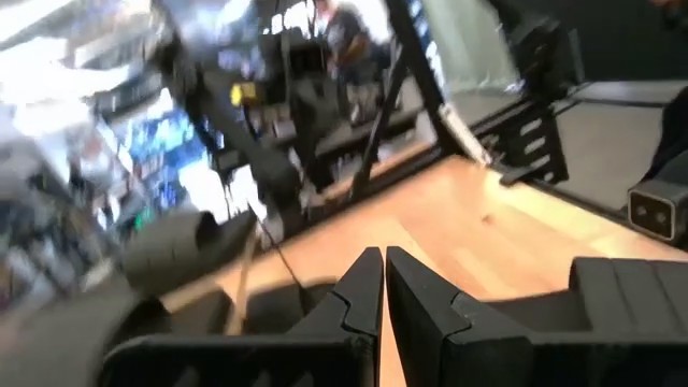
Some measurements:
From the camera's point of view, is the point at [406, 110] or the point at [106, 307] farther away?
The point at [406, 110].
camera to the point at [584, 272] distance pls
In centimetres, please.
26.7 cm.
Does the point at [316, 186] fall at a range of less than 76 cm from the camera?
No.
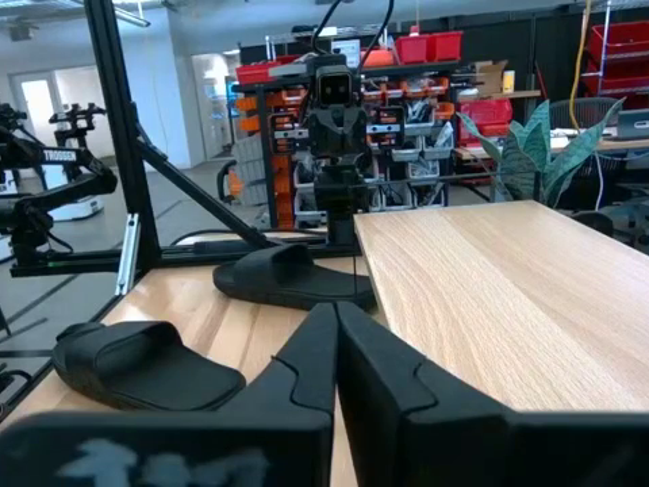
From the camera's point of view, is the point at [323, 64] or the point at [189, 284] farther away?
The point at [189, 284].
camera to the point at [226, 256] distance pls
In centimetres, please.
77.9 cm.
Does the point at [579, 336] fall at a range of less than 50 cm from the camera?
Yes.
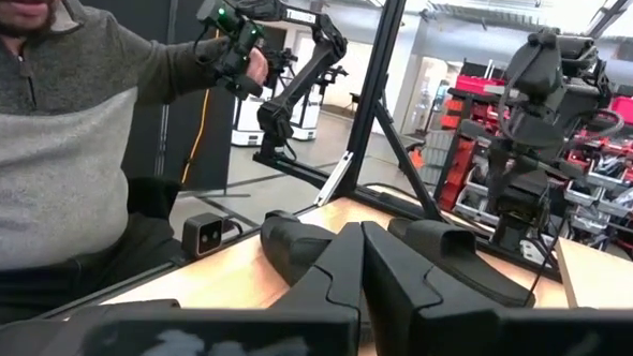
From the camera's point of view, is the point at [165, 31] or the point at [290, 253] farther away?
The point at [165, 31].
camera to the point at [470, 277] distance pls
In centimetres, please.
51.2 cm.
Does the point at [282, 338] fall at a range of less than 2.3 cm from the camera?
No.
